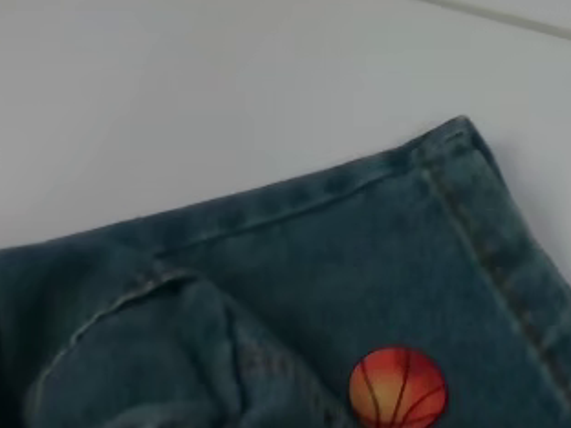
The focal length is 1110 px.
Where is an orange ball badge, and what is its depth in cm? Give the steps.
Location: (398, 392)
Edges: (363, 357), (431, 426)
Size in pixels = √((431 - 363)² + (426 - 357)²) = 97 px
Real size ≈ 2.7 cm
Depth = focal length × real size / size in pixels = 1110 × 2.7 / 97 = 30.9 cm
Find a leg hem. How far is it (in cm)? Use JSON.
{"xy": [546, 310], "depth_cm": 31.7}
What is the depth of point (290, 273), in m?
0.334
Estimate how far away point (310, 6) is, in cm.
42.9
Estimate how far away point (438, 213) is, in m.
0.337
